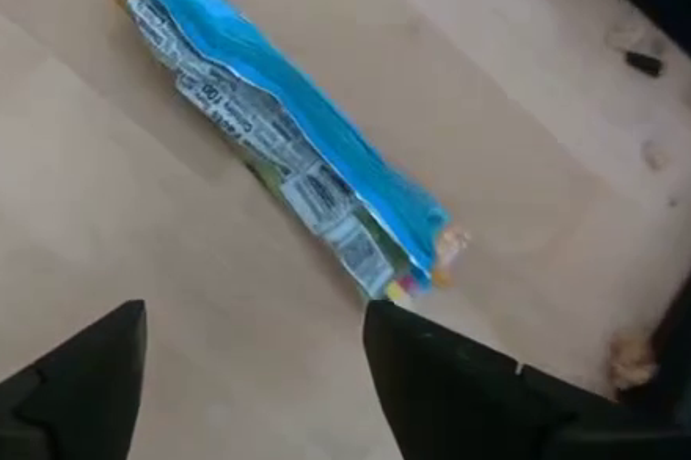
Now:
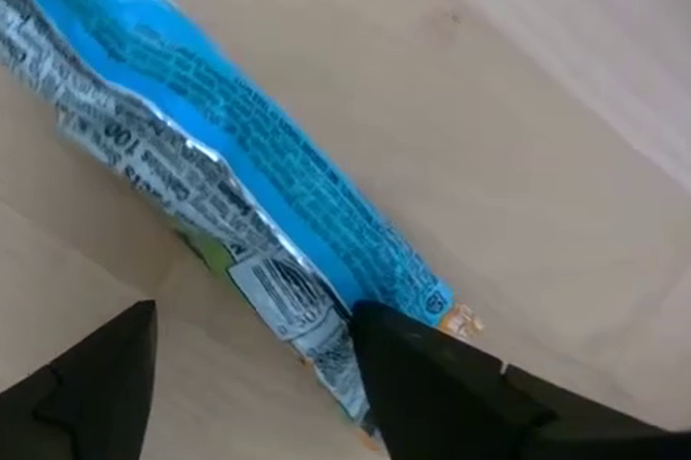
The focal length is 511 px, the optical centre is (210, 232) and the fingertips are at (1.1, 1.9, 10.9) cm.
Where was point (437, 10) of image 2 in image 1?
[404, 23]
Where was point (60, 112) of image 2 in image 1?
[178, 74]
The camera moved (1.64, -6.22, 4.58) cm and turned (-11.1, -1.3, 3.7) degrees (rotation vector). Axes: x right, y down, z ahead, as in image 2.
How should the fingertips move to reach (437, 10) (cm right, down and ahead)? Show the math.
In image 1: (404, 23)
Lens distortion: small
Without the rotation = (404, 23) rotated by (11.1, 1.3, -3.7) degrees = (421, -122)
Parallax in y = -122 - 10 = -132 px
Pixels from centre = -122 - 232 = -354 px
Depth = (focal length * move down - pixels from centre * move ahead) / parallax = (511 * (-6.22) - (-354) * 4.58) / (-132) = (-3178.42 - (-1621.32)) / (-132) = -1557.1 / (-132) = 11.8 cm
Right of the camera = (x - centre x) * depth / focal length = (437 - 210) * 11.8 / 511 = 5.2 cm
Down from the camera = (y - centre y) * depth / focal length = (10 - 232) * 11.8 / 511 = -5.1 cm
Offset = (right, down, depth) - fingertips = (5.2, -5.1, 11.8) - (1.1, 1.9, 10.9) = (4.1, -7.0, 0.9) cm
Between the fingers? no
